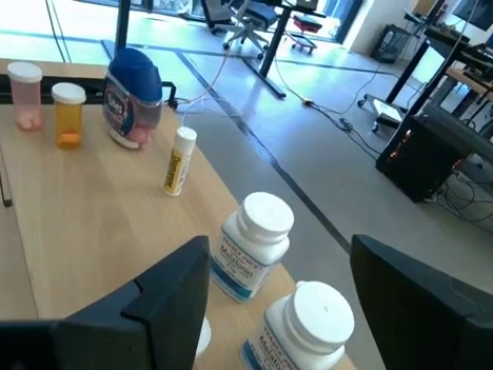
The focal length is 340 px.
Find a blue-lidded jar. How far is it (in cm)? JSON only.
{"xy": [133, 96], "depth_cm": 32.4}
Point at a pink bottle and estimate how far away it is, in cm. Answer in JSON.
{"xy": [23, 93], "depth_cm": 31.3}
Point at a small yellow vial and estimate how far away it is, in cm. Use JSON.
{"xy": [68, 118], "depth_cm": 32.2}
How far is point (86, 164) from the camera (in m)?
0.332
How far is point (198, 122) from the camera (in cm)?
235.2
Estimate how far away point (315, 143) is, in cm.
271.0
